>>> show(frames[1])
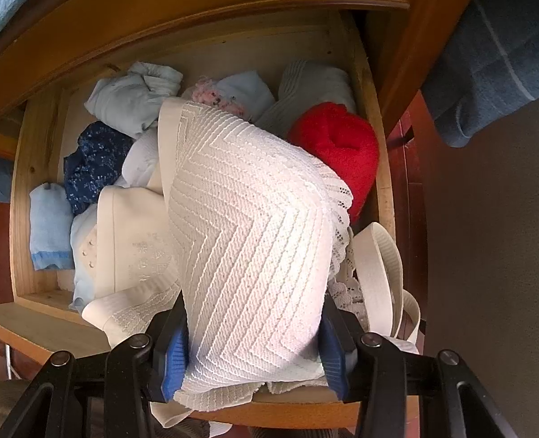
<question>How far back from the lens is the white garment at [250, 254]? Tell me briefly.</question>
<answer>Somewhere near 85 millimeters.</answer>
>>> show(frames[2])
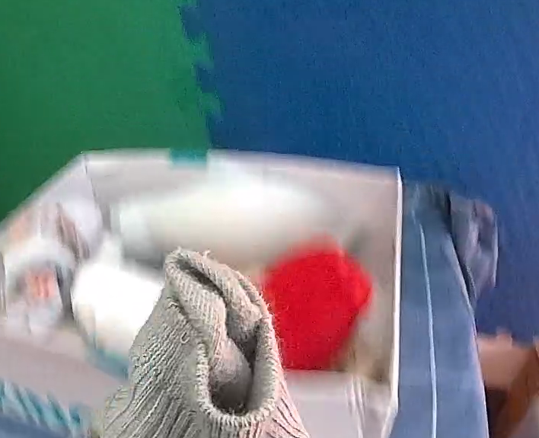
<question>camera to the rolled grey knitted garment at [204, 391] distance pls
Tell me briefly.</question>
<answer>It's roughly 87 millimeters from the lens.</answer>
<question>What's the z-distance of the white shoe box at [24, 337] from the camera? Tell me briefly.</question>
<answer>The camera is 214 millimeters from the white shoe box at [24, 337].</answer>
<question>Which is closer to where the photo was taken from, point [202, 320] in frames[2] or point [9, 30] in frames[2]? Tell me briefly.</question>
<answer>The closer one is point [202, 320] in frames[2].</answer>
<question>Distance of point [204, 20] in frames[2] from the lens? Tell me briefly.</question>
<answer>461 millimeters, roughly.</answer>
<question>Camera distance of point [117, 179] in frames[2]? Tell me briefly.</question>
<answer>I'd estimate 406 millimeters.</answer>
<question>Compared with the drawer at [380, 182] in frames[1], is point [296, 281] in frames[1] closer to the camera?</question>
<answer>yes</answer>
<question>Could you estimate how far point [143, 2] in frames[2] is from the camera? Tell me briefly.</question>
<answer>It's 458 millimeters away.</answer>
